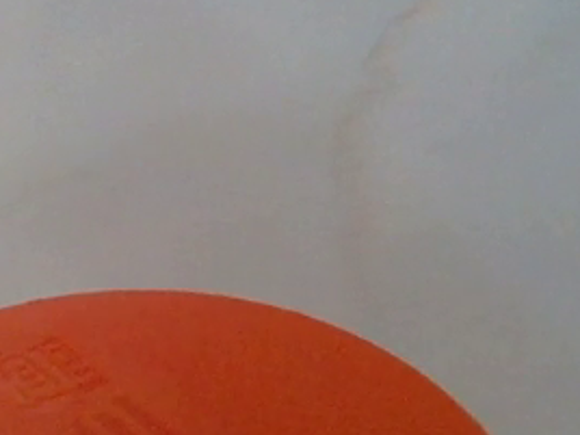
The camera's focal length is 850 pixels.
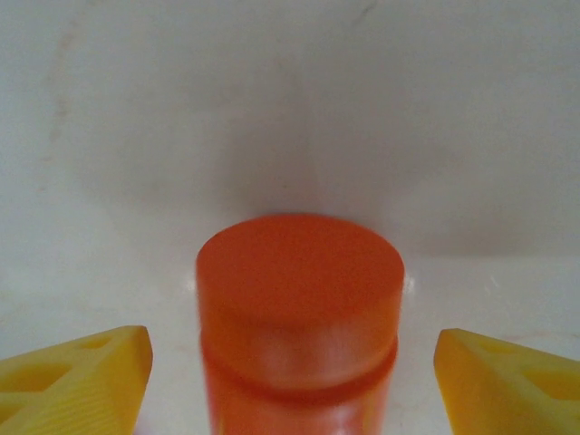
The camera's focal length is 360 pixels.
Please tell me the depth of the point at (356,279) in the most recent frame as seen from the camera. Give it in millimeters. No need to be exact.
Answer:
86 mm.
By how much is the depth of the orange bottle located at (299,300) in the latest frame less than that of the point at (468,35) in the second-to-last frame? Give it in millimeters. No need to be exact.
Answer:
179 mm.
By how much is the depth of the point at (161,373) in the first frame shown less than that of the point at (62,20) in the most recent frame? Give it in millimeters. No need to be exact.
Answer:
29 mm.
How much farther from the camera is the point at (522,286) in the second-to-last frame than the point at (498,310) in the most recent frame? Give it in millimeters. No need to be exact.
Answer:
93 mm.
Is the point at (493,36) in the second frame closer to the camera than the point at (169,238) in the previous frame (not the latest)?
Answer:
Yes.
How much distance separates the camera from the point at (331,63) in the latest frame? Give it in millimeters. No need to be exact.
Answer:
93 mm.
